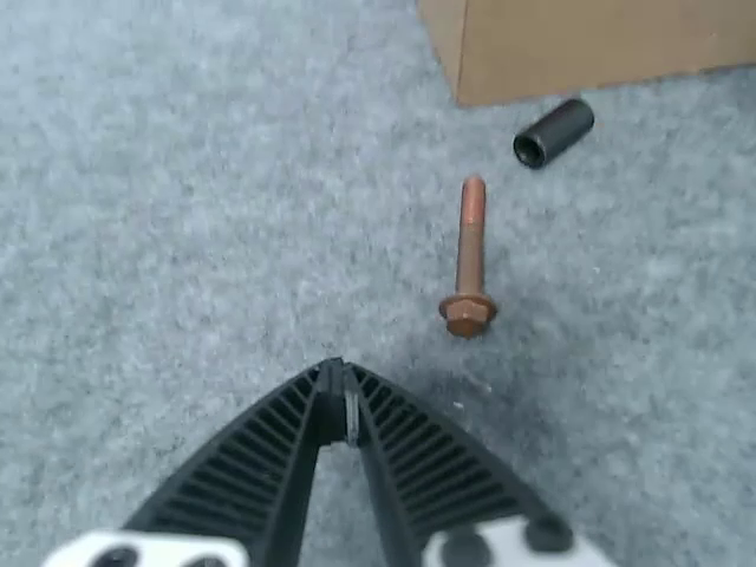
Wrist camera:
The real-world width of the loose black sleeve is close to 0.7 inches.
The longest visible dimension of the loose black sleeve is 1.5 inches.
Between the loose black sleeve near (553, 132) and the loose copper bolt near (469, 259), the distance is 2.9 inches.
